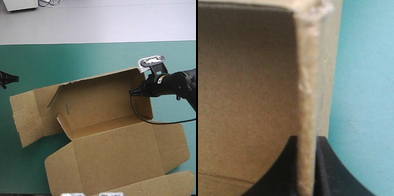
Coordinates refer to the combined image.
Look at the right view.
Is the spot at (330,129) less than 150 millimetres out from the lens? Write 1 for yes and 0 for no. 0
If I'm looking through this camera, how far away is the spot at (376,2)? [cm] Roughly 32.8 centimetres from the viewpoint.
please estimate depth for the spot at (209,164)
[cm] The spot at (209,164) sits about 21.7 centimetres away.
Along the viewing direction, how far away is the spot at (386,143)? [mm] It's roughly 277 millimetres from the lens.
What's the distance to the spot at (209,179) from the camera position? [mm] That's 217 millimetres.
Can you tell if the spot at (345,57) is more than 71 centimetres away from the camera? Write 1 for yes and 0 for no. 0
